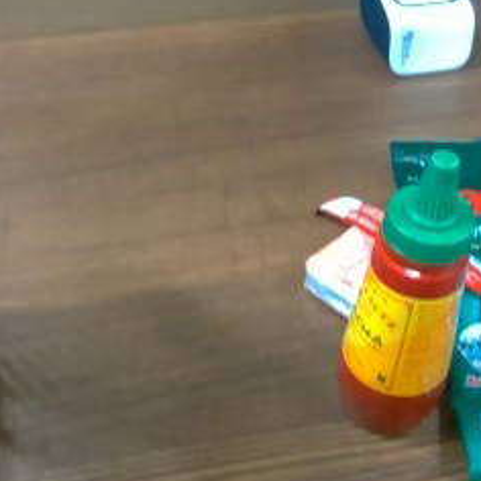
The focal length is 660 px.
Should the sauce bottle be slid right or left to be centred horizontally, assuming the camera doesn't move? -> Left
To reach the green lid, which vertical direction in the picture must the sauce bottle travel? -> Up
Is the green lid less than 2 cm wide from edge to edge? -> No
answer left or right: which way must the green lid move to be horizontally centred in the image? -> Left
Does the sauce bottle exceed the width that fits between gripper fingers opened to 9.6 cm? -> No
